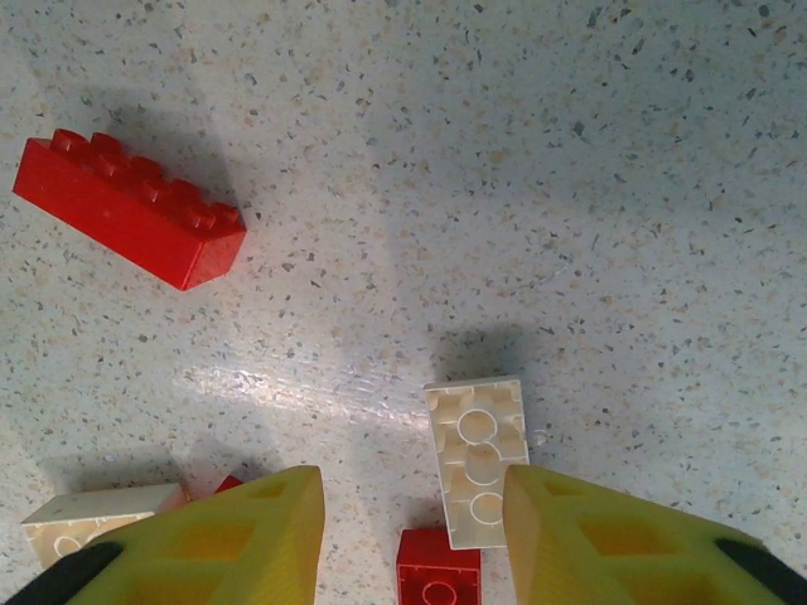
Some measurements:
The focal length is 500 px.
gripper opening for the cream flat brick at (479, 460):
3.1 cm
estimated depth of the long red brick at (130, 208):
15.2 cm
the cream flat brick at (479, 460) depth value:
16.9 cm
